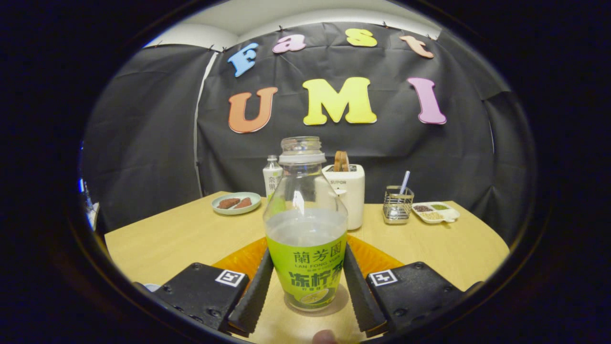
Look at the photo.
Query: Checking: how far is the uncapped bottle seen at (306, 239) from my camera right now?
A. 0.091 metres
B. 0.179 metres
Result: A.
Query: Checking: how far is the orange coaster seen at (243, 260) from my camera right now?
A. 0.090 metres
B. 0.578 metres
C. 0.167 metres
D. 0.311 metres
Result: A.
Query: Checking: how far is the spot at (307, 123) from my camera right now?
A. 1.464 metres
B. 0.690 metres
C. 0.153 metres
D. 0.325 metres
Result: B.
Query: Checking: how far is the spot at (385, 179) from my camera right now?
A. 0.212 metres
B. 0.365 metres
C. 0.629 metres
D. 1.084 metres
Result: C.
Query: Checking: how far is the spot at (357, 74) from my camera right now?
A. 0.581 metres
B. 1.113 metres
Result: A.
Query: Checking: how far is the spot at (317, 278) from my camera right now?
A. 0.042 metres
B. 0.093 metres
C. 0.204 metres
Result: B.
